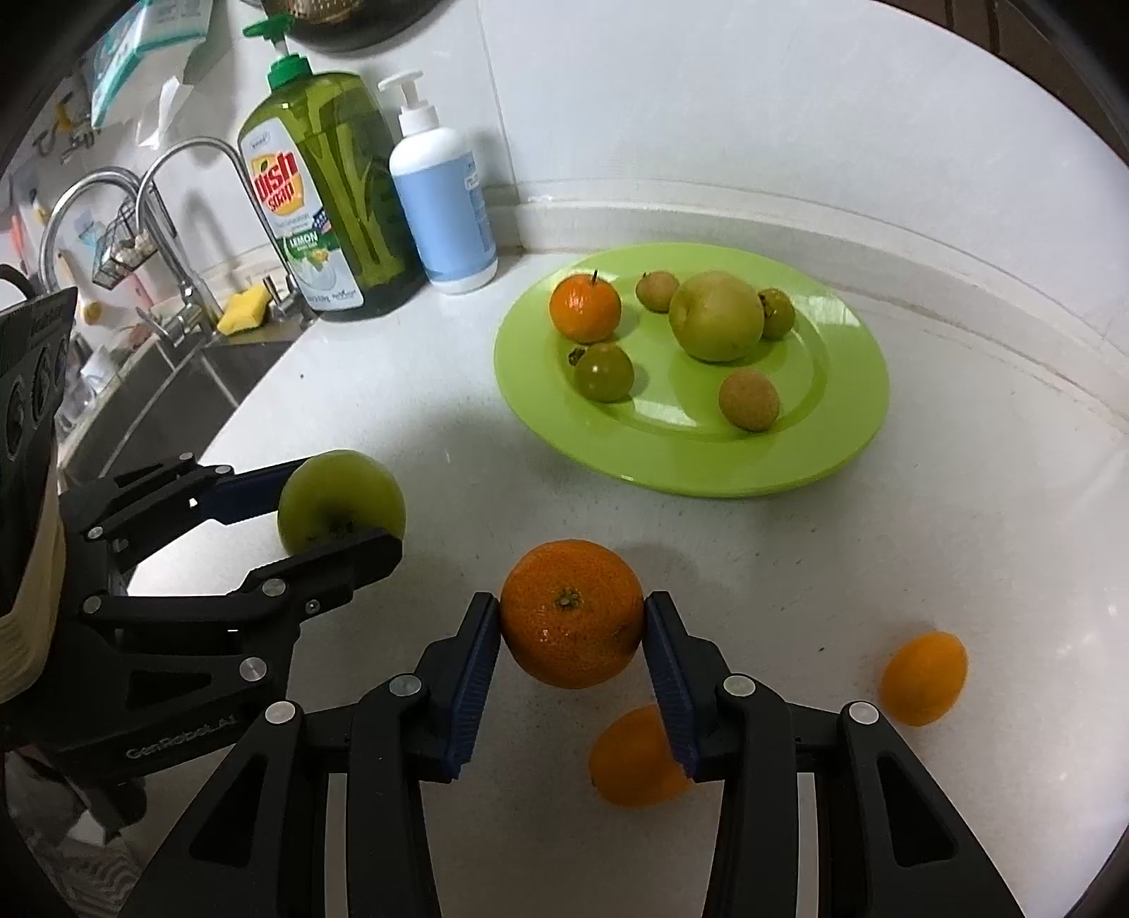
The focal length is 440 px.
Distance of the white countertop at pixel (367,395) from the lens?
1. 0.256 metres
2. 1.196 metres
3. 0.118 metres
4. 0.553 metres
1. 0.256 metres
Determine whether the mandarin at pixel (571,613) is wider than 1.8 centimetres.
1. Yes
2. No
1. Yes
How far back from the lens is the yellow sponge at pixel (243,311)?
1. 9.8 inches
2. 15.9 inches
2. 15.9 inches
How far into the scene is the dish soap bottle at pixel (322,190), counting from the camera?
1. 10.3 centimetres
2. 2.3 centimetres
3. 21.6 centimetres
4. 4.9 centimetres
3. 21.6 centimetres
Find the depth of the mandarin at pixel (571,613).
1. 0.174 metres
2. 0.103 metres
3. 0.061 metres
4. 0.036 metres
2. 0.103 metres
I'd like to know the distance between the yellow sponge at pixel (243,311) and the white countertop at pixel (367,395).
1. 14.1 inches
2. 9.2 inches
1. 14.1 inches
